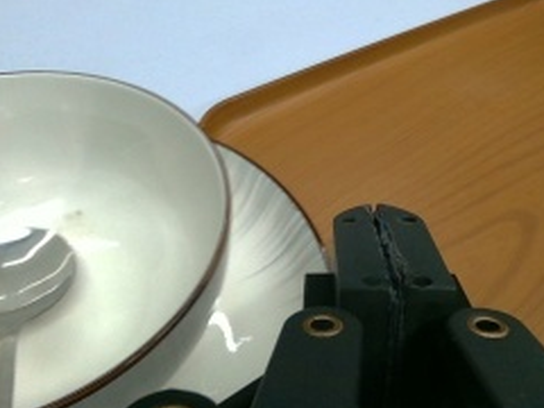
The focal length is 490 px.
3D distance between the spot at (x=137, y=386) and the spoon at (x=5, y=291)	8.1 centimetres.
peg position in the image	Peg not found.
